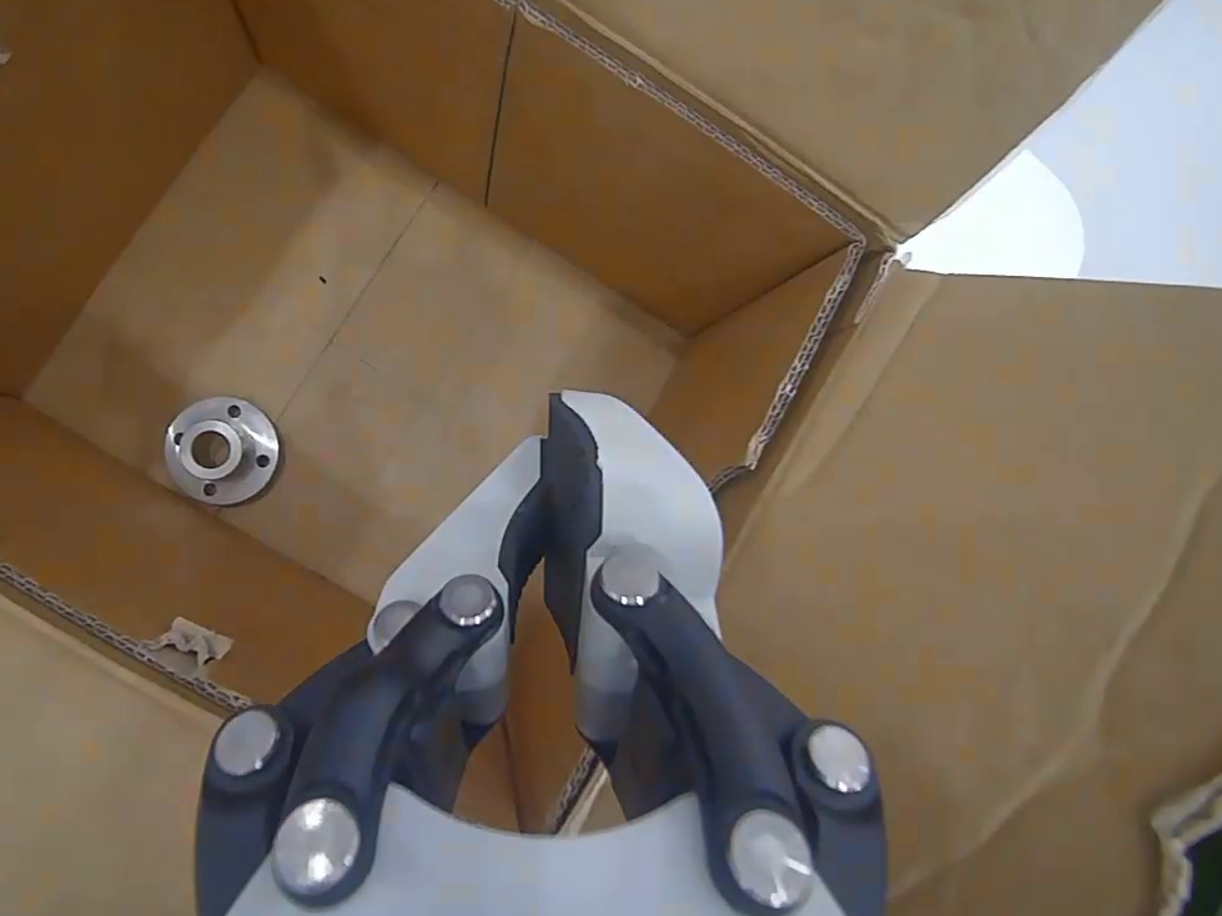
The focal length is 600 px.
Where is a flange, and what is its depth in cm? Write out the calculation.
Pixel: (225, 454)
Edges: (164, 452), (282, 452)
Apparent size = 282 - 164 = 118 px
Physical size ≈ 5.7 cm
Depth = focal length × physical size / apparent size = 600 × 5.7 / 118 = 29.0 cm
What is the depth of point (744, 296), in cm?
28.1
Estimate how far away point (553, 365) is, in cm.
34.6
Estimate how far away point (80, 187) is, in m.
0.258
